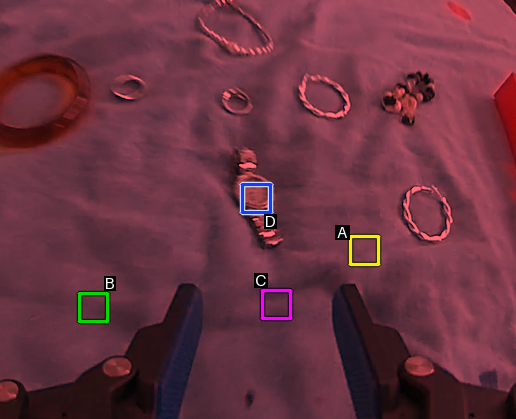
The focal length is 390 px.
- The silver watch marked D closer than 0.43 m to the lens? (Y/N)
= Y
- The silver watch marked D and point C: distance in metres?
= 0.062
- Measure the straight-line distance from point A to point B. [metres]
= 0.151
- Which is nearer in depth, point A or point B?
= point B
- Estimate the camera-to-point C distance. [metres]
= 0.196
